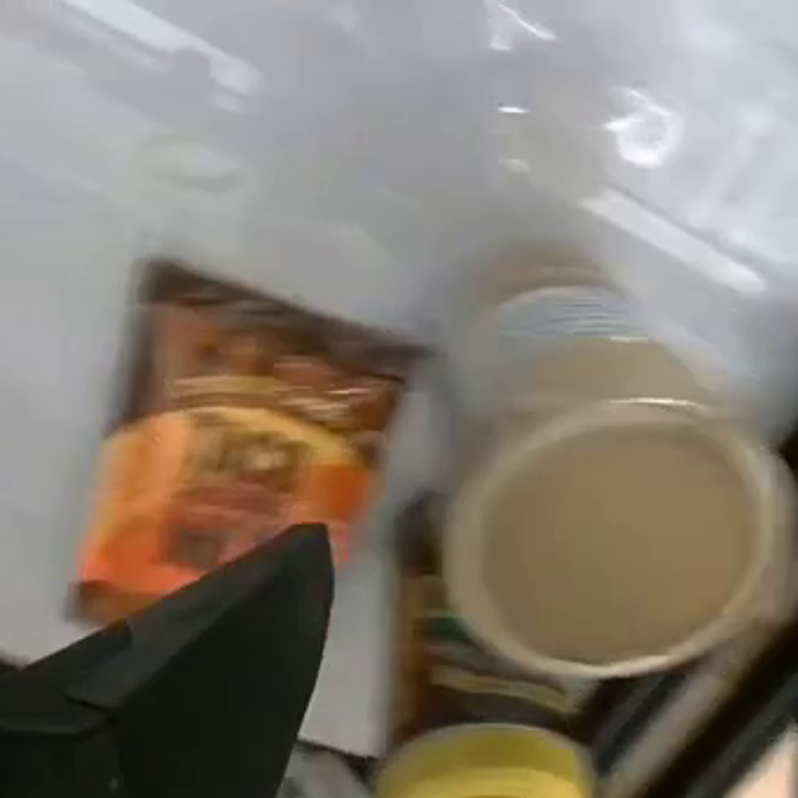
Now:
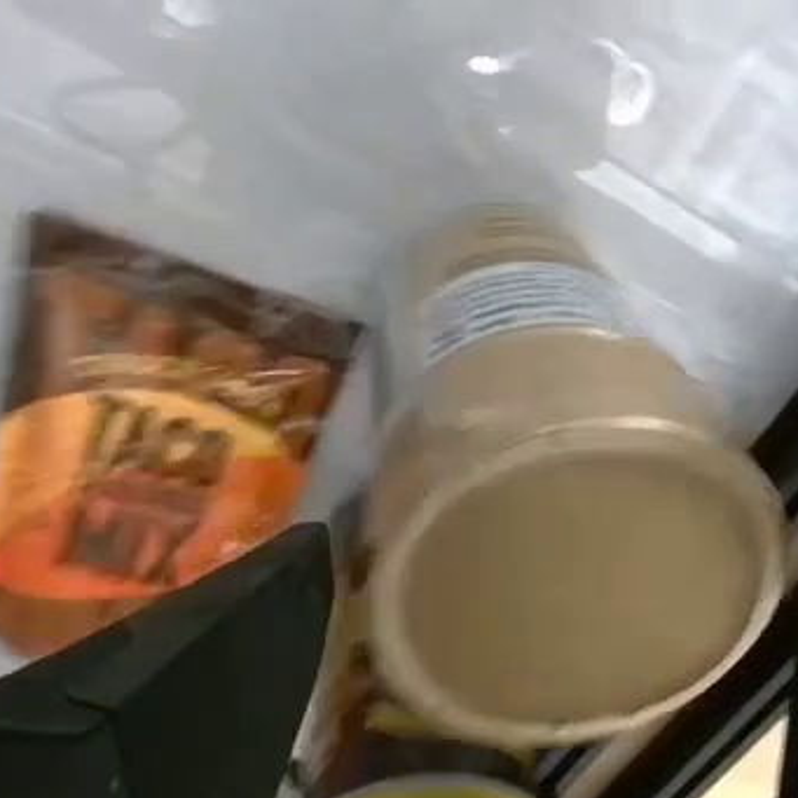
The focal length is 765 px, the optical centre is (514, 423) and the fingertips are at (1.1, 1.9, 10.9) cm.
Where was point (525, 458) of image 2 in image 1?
[570, 431]
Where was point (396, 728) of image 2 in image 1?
[463, 685]
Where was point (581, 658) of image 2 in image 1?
[615, 606]
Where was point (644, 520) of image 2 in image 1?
[665, 482]
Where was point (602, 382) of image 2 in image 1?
[630, 374]
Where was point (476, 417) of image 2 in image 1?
[531, 402]
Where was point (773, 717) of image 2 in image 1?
[791, 723]
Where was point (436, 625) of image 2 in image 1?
[504, 572]
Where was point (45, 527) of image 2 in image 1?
[147, 529]
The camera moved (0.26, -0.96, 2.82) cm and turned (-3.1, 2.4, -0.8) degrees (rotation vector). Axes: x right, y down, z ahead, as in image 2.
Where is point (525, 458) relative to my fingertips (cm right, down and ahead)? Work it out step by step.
Match in image 1: (570, 431)
Lens distortion: small
Without the rotation = (570, 431) rotated by (3.1, -2.4, 0.8) degrees = (538, 390)
Shift in y = 390 - 458 = -68 px
Pixels from centre = 390 - 423 = -33 px
Depth = (focal length × move down - pixels from centre × move ahead) / shift = (765 × (-0.96) - (-33) × 2.82) / (-68) = (-734.4 - (-93.06)) / (-68) = -641.34 / (-68) = 9.4 cm
Right of the camera = (x - centre x) × depth / focal length = (525 - 514) × 9.4 / 765 = 0.1 cm
Down from the camera = (y - centre y) × depth / focal length = (458 - 423) × 9.4 / 765 = 0.4 cm
From the fingertips = (right, down, depth) - fingertips = (0.1, 0.4, 9.4) - (1.1, 1.9, 10.9) = (-1.0, -1.5, -1.5) cm
Is that point where the fingertips would close? no
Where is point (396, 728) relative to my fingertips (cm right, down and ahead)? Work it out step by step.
Match in image 1: (463, 685)
Lens distortion: small
Without the rotation = (463, 685) rotated by (3.1, -2.4, 0.8) degrees = (429, 639)
Shift in y = 639 - 728 = -89 px
Pixels from centre = 639 - 423 = 216 px
Depth = (focal length × move down - pixels from centre × move ahead) / shift = (765 × (-0.96) - 216 × 2.82) / (-89) = (-734.4 - 609.12) / (-89) = -1343.52 / (-89) = 15.1 cm
Right of the camera = (x - centre x) × depth / focal length = (396 - 514) × 15.1 / 765 = -2.3 cm
Down from the camera = (y - centre y) × depth / focal length = (728 - 423) × 15.1 / 765 = 6.0 cm
From the fingertips = (right, down, depth) - fingertips = (-2.3, 6.0, 15.1) - (1.1, 1.9, 10.9) = (-3.4, 4.1, 4.2) cm
Is that point where the fingertips would close? no
